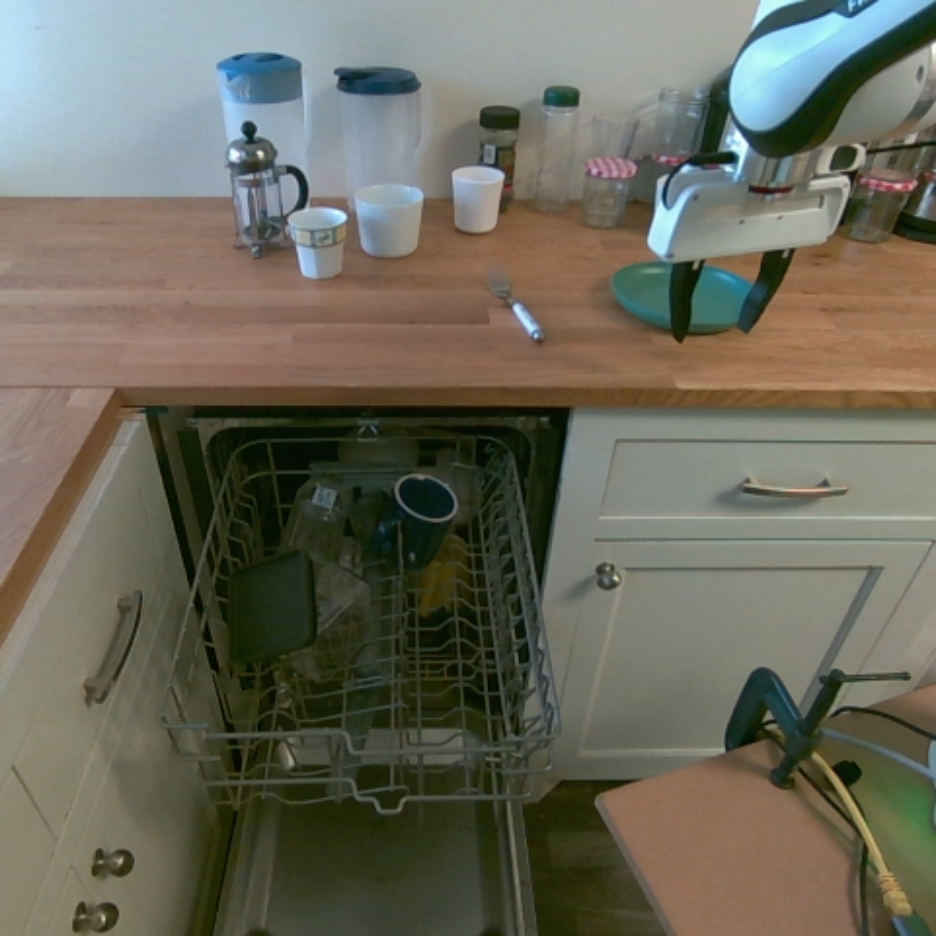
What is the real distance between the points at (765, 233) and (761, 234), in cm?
0.4
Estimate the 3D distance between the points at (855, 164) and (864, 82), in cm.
22.1
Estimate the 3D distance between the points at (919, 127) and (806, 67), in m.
0.145
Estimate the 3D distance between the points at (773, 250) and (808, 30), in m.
0.286
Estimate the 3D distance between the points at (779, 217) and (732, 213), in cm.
5.4
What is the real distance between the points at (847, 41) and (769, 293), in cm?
33.0
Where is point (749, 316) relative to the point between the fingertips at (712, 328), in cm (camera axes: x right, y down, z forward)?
3.9, -1.2, -0.2
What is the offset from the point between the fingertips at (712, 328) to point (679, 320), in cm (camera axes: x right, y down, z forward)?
-4.7, -0.3, -3.1
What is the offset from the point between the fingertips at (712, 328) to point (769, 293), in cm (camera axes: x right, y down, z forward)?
5.0, -3.3, -2.3
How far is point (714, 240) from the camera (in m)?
0.738
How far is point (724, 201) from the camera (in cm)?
71.7
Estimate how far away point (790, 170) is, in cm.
68.4
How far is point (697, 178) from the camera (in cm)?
70.1
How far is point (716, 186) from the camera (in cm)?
70.2
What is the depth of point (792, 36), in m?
0.533
